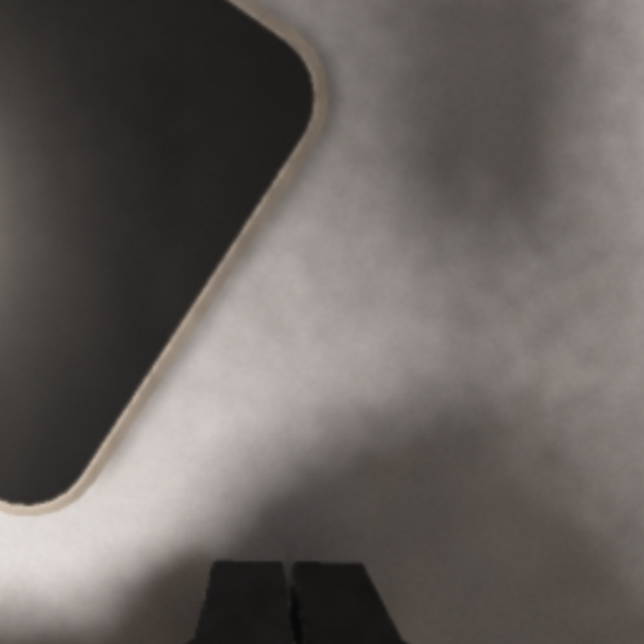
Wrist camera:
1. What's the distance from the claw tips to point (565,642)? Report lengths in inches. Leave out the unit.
1.7
